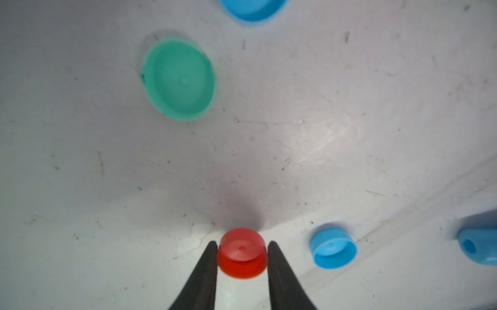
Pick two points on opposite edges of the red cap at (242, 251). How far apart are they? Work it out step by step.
Actual size ≈ 2.5 cm
Opposite edges: (242, 228), (242, 278)
Apparent size = 278 − 228 = 50 px
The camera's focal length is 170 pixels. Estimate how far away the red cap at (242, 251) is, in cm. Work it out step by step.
Depth = focal length × actual size ÷ apparent size = 170 × 2.5 ÷ 50 = 8.5 cm
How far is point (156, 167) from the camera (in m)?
0.087
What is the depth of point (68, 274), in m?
0.121
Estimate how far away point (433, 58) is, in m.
0.069
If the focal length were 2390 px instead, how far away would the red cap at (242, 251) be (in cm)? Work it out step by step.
Depth = focal length × actual size ÷ apparent size = 2390 × 2.5 ÷ 50 = 119.5 cm
